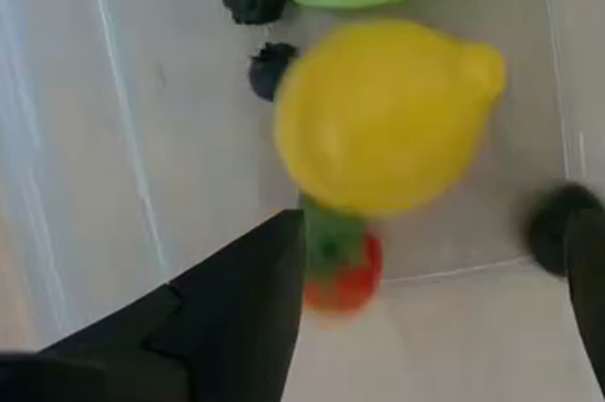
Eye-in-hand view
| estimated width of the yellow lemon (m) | 0.046 |
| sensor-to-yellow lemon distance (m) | 0.128 |
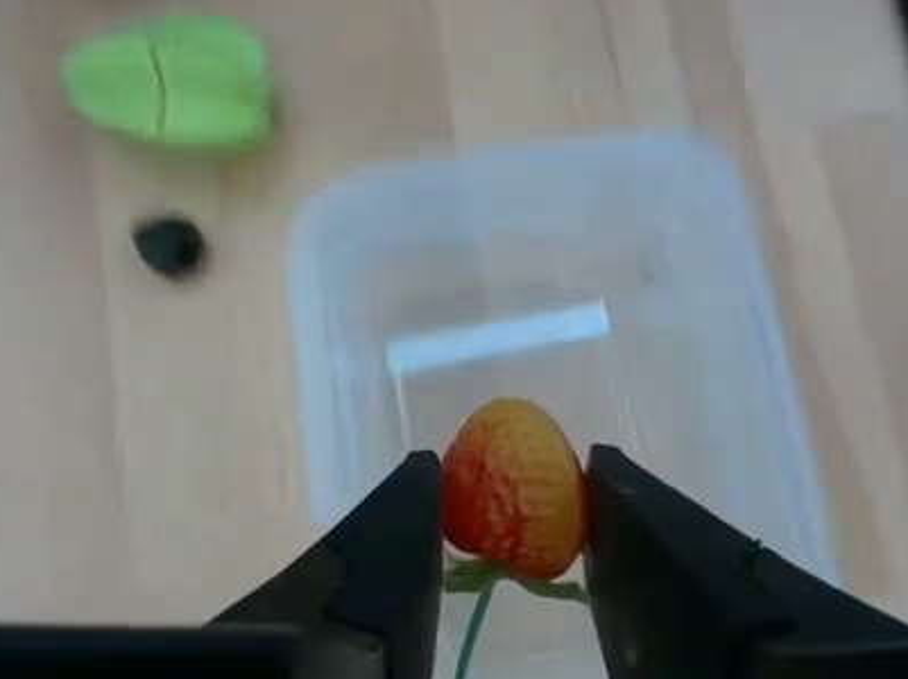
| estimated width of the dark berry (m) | 0.023 |
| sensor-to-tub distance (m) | 0.266 |
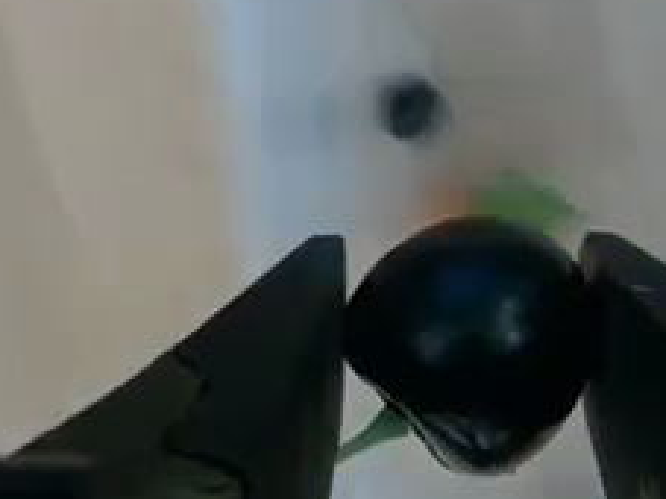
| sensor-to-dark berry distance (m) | 0.086 |
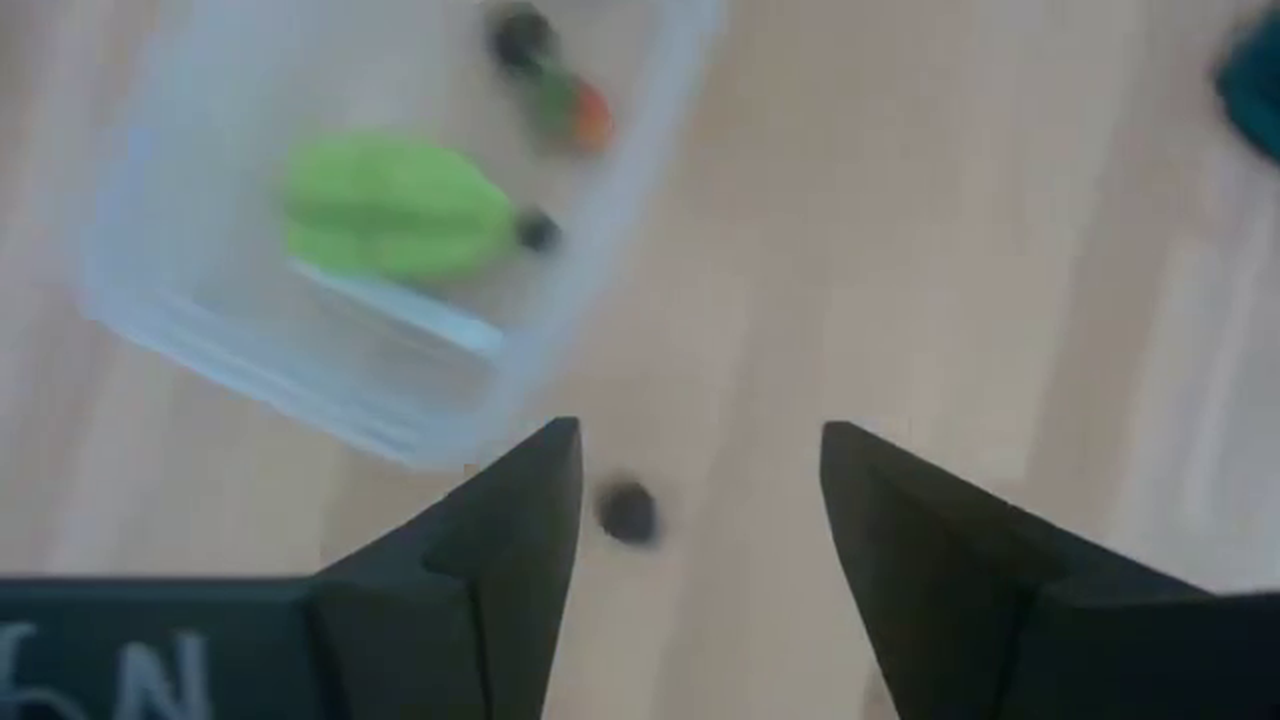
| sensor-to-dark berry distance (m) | 0.262 |
